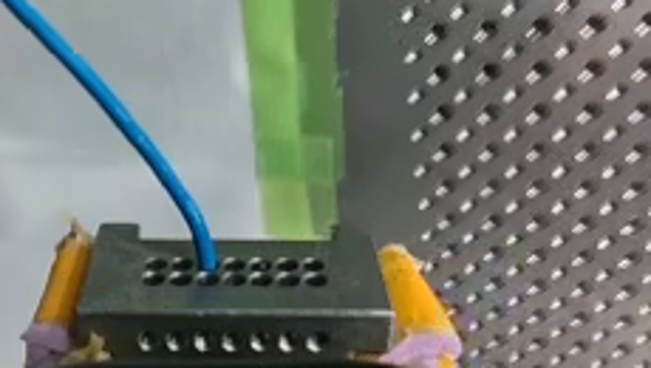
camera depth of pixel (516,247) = 17 inches
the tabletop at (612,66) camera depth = 14 inches
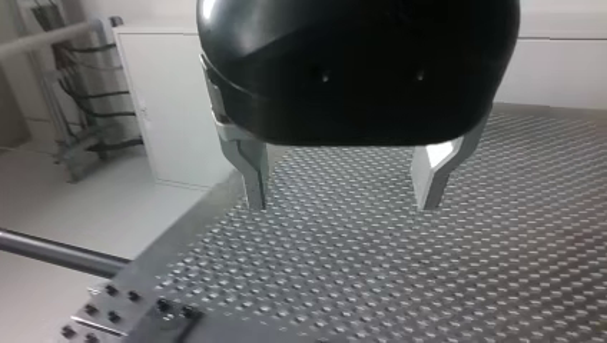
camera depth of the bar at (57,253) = 23 inches
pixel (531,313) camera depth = 16 inches
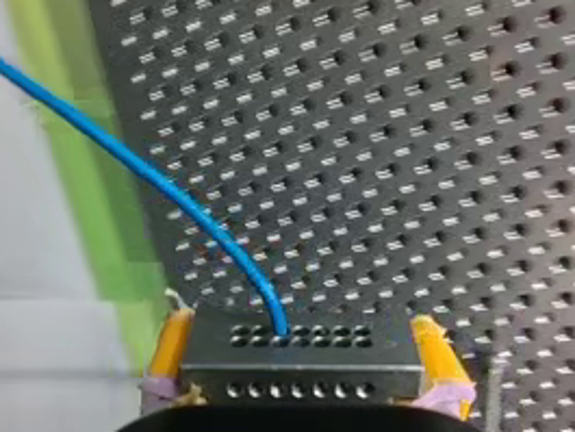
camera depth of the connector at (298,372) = 4 inches
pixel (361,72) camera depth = 13 inches
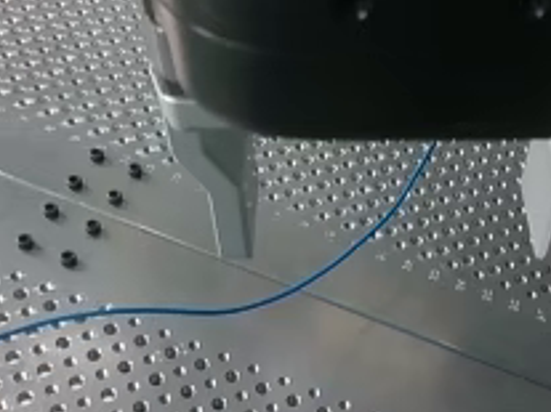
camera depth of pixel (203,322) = 20 inches
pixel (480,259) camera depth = 23 inches
